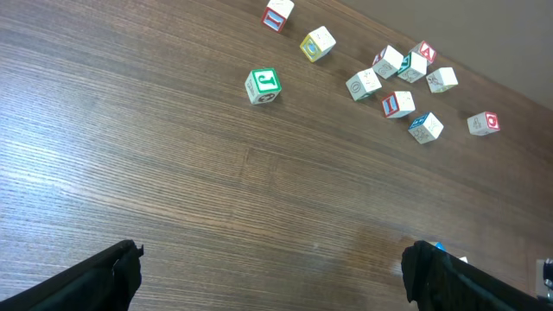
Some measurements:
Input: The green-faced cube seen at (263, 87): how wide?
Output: Something like 4.1 cm.
